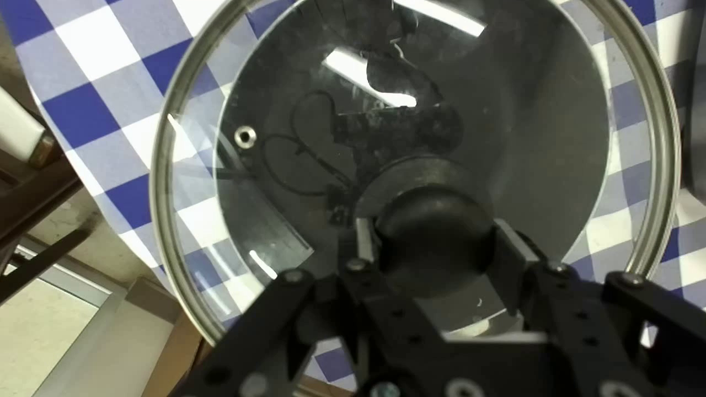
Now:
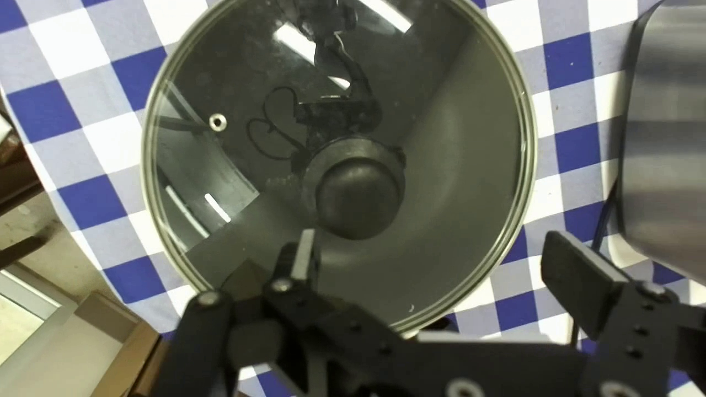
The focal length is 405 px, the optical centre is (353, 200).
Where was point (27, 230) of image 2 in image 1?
[70, 223]
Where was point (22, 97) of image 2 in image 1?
[58, 103]
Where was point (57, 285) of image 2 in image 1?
[106, 274]
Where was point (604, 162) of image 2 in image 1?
hidden
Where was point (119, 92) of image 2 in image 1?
[154, 90]
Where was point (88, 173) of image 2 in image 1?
[131, 171]
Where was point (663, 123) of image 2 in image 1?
out of view
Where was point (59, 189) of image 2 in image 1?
[106, 192]
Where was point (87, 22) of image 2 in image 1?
[113, 19]
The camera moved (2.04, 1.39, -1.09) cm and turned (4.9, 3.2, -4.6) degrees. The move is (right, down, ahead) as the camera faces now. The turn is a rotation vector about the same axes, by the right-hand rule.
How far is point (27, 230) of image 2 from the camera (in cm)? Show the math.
Match in image 1: (70, 223)
Lens distortion: small
With the camera's turn undone = (70, 223) rotated by (-4.9, -3.2, 4.6) degrees = (31, 235)
Parallax in y = 235 - 230 = 5 px, too small to triangulate
Depth ≈ 103.7 cm
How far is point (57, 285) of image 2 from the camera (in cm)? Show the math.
Match in image 1: (106, 274)
Lens distortion: small
With the camera's turn undone = (106, 274) rotated by (-4.9, -3.2, 4.6) degrees = (62, 292)
Parallax in y = 292 - 285 = 7 px, too small to triangulate
Depth ≈ 109.1 cm
